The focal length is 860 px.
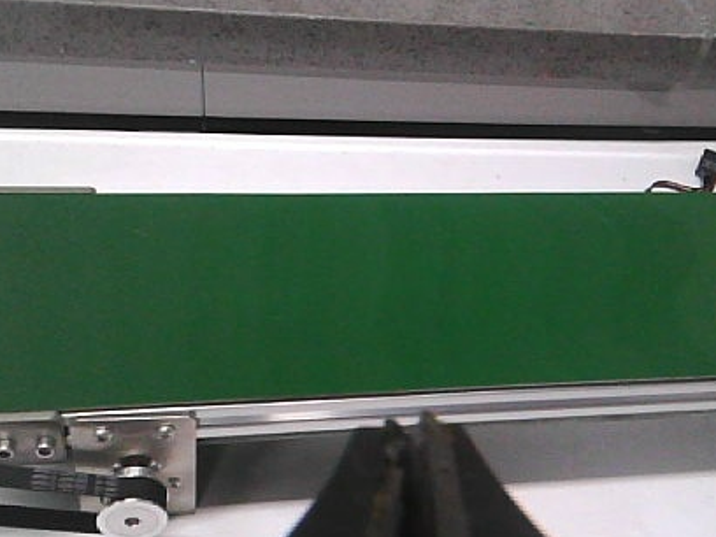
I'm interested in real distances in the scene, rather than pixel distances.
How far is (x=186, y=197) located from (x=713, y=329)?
282 mm

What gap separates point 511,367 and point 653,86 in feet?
1.245

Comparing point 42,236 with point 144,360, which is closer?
point 144,360

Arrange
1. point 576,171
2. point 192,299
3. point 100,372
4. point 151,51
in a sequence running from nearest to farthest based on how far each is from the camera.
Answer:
1. point 100,372
2. point 192,299
3. point 151,51
4. point 576,171

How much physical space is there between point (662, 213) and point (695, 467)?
0.146 metres

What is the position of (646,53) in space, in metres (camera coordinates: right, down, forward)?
(0.217, -0.162, 0.642)

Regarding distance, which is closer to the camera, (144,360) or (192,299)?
(144,360)

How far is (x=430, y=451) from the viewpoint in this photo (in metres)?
0.105

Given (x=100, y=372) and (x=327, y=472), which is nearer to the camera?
(x=100, y=372)

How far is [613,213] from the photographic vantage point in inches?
19.36

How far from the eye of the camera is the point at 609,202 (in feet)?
1.637

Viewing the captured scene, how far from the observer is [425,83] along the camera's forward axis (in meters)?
0.653

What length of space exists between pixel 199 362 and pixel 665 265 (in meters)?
0.253

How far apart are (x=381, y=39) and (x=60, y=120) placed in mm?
240

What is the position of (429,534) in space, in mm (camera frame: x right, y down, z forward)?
(8, 29, 93)

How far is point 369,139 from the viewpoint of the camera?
667 millimetres

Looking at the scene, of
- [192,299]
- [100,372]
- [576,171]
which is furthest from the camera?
[576,171]

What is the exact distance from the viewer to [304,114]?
66.2cm

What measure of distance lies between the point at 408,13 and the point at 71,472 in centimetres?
40.3

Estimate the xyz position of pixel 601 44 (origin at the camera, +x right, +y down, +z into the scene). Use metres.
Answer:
(0.180, -0.166, 0.633)

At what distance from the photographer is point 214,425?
1.205ft

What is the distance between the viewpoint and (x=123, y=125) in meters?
0.650

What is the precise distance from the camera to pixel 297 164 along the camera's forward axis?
0.632m
